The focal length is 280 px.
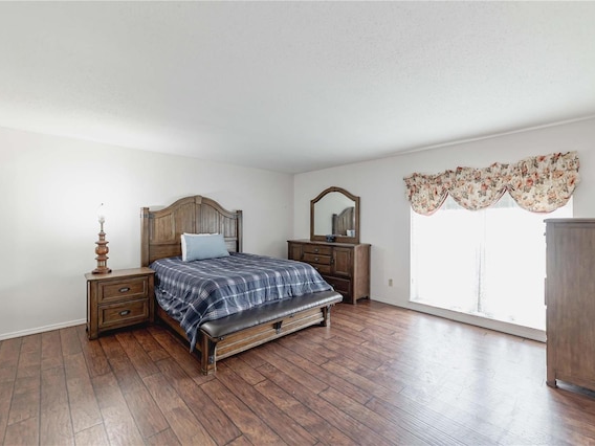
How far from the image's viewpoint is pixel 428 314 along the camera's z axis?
383cm

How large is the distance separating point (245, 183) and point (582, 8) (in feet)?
15.3

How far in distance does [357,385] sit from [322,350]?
67 centimetres

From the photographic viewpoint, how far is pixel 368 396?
6.74ft

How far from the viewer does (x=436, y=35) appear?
4.91ft

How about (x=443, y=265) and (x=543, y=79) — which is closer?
(x=543, y=79)

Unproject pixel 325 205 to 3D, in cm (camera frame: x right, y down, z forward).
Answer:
(55, -34, 535)

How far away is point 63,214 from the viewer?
3.56m

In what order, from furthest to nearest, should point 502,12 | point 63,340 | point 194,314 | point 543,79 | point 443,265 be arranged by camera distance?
point 443,265 → point 63,340 → point 194,314 → point 543,79 → point 502,12

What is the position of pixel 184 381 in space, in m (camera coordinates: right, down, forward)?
(-0.90, 1.28, 2.30)

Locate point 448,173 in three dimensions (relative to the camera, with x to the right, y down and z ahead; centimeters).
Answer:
(204, -67, 363)

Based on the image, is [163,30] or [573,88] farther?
[573,88]

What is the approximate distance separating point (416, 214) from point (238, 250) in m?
3.08

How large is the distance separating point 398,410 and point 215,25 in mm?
2625

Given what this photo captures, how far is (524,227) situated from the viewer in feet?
10.0

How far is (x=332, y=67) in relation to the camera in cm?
186

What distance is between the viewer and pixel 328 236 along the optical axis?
518 centimetres

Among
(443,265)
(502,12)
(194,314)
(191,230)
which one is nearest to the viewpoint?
(502,12)

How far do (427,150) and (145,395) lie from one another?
4176 millimetres

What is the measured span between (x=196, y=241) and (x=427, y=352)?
3.27 meters

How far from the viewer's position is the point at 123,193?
3974 millimetres

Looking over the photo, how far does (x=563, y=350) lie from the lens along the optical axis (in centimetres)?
211

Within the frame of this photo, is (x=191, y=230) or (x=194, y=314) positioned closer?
(x=194, y=314)
